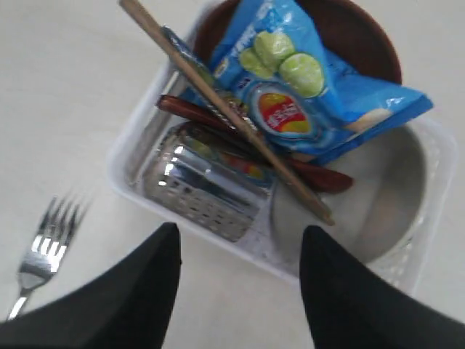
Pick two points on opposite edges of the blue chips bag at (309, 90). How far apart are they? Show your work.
Real size ≈ 10.7 cm
Endpoints: (226, 32), (373, 136)
Size in pixels = sqrt((373 - 226)^2 + (136 - 32)^2) = 180 px
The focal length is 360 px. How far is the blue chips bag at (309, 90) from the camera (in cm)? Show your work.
Distance from the camera = focal length * real size / size in pixels = 360 * 10.7 / 180 = 21.4 cm
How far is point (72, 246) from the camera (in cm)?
27.3
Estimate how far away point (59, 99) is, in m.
0.288
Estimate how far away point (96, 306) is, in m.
0.067
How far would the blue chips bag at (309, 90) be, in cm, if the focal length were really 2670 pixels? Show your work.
Distance from the camera = focal length * real size / size in pixels = 2670 * 10.7 / 180 = 158.7 cm
